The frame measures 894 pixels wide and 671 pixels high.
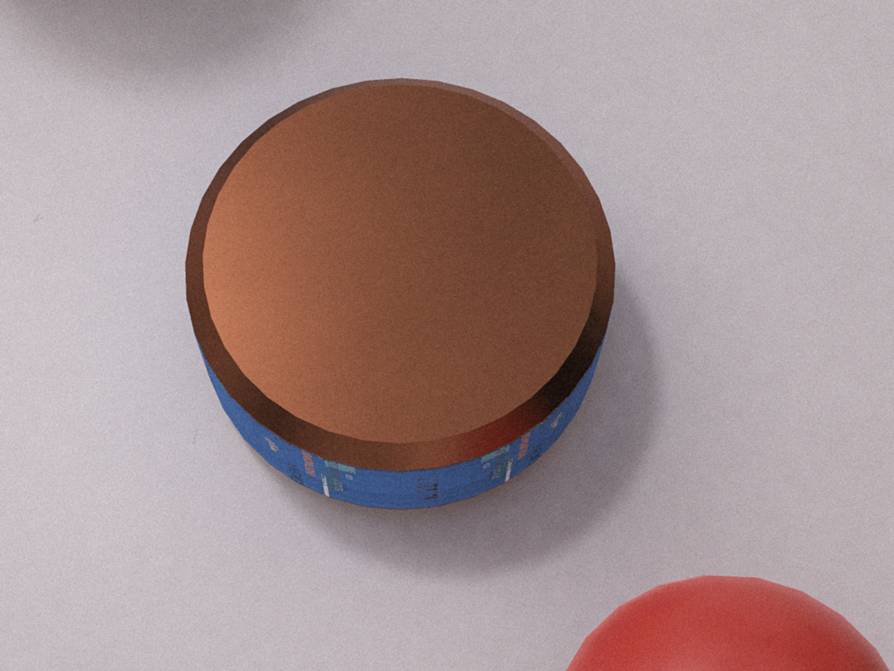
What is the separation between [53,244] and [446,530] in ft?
0.353

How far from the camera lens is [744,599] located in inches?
10.49

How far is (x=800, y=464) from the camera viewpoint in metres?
0.329

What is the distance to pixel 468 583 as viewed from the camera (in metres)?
0.318

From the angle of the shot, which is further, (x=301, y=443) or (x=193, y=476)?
(x=193, y=476)

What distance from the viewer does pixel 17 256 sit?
344 mm

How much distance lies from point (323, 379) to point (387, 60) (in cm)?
9.9

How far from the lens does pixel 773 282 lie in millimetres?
345

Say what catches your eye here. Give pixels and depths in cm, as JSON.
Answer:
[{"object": "can", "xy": [400, 291], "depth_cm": 30.4}]

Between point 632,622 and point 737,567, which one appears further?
point 737,567

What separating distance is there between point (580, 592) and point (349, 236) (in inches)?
3.36

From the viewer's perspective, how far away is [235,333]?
300 millimetres

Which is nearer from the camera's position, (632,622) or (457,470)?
(632,622)

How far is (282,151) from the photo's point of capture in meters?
0.315

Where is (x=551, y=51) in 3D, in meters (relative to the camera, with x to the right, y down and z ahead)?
(0.024, -0.066, 0.366)

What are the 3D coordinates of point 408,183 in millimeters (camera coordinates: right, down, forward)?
(-8, -30, 313)

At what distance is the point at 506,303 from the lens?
303mm

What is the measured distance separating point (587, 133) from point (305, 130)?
0.073 meters
